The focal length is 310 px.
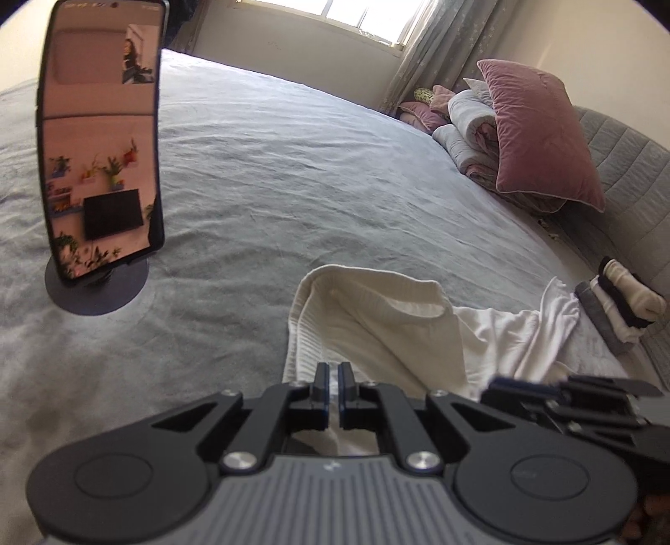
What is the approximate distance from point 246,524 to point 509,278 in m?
0.532

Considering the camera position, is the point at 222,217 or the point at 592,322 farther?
the point at 592,322

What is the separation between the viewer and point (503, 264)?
0.495m

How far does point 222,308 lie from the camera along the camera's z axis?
204 millimetres

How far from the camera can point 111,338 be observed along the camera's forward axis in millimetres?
156

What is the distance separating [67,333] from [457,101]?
5.119ft

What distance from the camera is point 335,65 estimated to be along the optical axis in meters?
1.976

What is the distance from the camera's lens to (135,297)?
0.185 metres

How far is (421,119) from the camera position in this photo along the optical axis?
1739 mm

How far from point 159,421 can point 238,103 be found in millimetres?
747

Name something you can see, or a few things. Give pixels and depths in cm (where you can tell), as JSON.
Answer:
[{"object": "wide bed", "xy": [293, 175], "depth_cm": 40.4}, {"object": "rolled pale quilt", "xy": [468, 126], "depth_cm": 94.5}, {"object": "padded grey headboard", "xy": [628, 167]}, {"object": "round dark disc stand", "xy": [99, 289], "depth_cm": 17.6}]

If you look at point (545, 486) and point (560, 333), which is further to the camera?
point (560, 333)

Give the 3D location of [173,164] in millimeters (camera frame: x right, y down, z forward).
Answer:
(-187, -154, 312)

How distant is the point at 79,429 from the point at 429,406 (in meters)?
0.162

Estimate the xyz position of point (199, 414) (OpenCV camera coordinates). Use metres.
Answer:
(-0.038, 0.035, 0.081)

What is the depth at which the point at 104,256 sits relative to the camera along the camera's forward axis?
5.63 inches

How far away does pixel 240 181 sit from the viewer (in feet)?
1.122

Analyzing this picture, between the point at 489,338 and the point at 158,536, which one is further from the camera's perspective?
the point at 489,338
